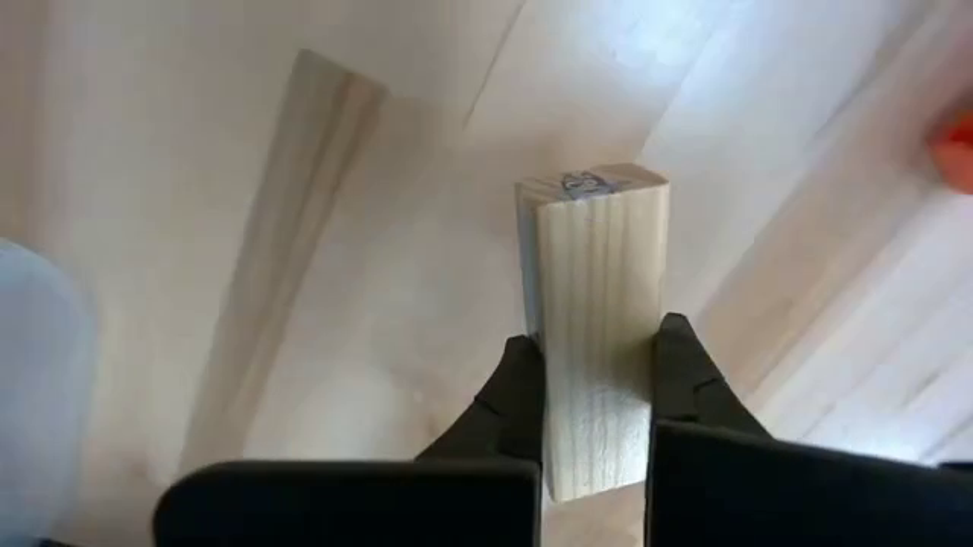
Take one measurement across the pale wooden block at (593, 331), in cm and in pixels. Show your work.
Actual span ≈ 2.5 cm
Edges: (534, 336), (657, 327)
Apparent span = √((657 - 534)² + (336 - 327)²) = 123 px
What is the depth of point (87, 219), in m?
0.133
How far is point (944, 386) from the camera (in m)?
0.164
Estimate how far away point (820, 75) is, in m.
0.121
